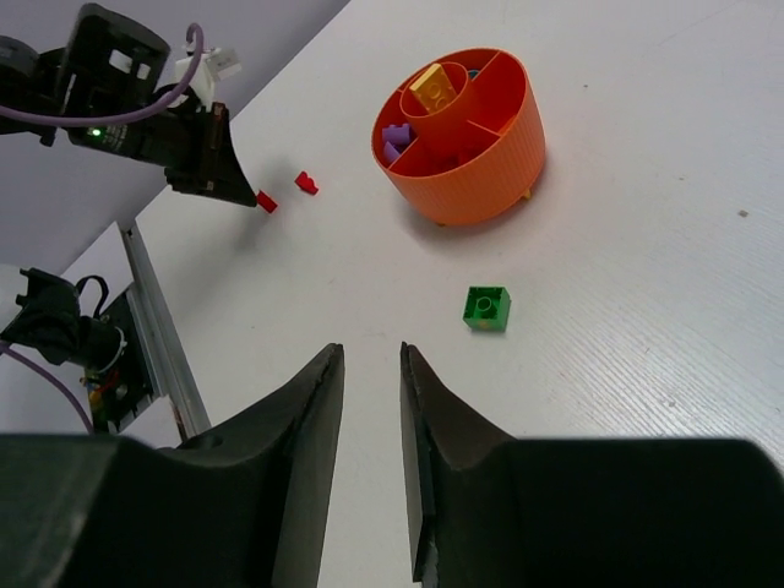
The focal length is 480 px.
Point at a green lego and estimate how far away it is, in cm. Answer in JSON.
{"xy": [488, 303], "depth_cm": 41.2}
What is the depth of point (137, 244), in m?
0.790
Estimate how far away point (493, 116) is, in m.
0.435
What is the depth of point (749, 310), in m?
0.329
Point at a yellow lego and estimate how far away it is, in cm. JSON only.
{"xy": [434, 91], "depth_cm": 41.9}
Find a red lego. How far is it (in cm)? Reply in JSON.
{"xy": [303, 180], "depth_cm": 61.6}
